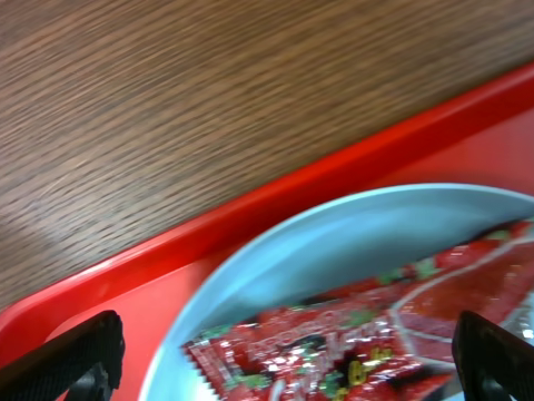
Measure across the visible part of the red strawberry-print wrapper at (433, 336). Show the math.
Actual span ~ 3.9 cm
Endpoints: (408, 265), (448, 379)
Apparent span = sqrt((448 - 408)**2 + (379 - 265)**2) = 121 px
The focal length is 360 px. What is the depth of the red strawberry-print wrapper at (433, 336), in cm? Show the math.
Distance from the camera = focal length * actual span / apparent span = 360 * 3.9 / 121 = 11.6 cm
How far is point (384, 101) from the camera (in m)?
0.129
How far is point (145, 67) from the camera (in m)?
0.130
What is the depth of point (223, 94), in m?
0.130
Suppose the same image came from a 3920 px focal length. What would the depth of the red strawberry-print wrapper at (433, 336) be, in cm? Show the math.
Distance from the camera = focal length * actual span / apparent span = 3920 * 3.9 / 121 = 126.3 cm
